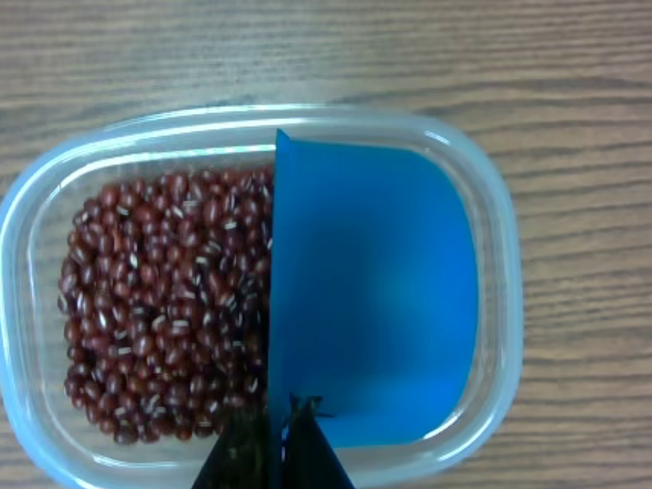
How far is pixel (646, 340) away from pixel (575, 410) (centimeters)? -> 4.8cm
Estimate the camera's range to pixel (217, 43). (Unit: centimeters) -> 21.0cm
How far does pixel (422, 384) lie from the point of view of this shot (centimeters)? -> 15.1cm
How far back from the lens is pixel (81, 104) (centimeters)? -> 20.3cm
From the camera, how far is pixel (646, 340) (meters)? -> 0.246m
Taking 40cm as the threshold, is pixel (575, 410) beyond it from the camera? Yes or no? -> No
